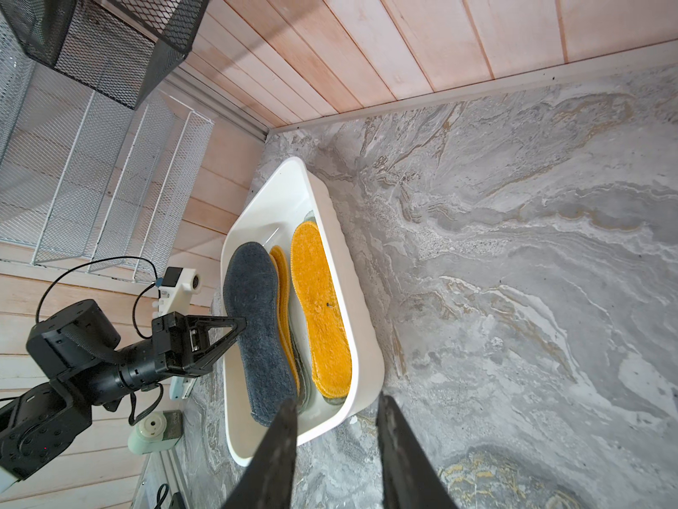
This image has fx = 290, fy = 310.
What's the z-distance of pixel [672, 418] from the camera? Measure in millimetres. Roughly 176 mm from the viewpoint.
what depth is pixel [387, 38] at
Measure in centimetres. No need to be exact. Its depth is about 34 cm.
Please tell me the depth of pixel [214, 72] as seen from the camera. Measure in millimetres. Its depth is about 567 mm.
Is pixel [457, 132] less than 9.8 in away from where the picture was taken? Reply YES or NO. NO
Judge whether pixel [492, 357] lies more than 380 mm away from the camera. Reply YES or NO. NO
